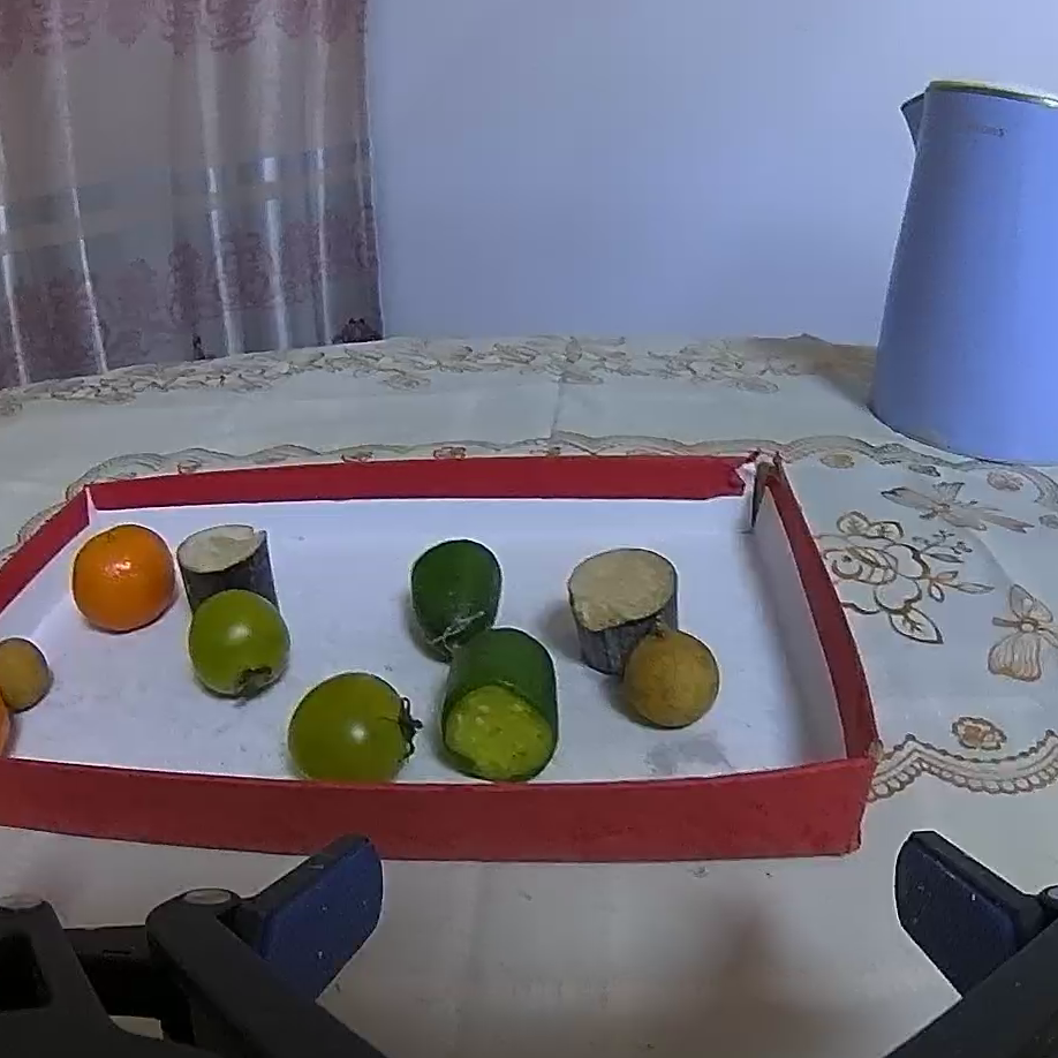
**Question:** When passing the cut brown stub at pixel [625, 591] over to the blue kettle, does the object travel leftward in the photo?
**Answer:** no

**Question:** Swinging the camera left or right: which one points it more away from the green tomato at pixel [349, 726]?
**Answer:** right

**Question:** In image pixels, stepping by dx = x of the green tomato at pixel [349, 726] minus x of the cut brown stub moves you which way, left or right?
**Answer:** left

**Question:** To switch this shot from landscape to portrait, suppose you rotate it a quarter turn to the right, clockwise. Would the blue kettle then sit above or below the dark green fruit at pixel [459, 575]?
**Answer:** below

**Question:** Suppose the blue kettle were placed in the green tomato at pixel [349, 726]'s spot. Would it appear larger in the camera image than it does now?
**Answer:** yes

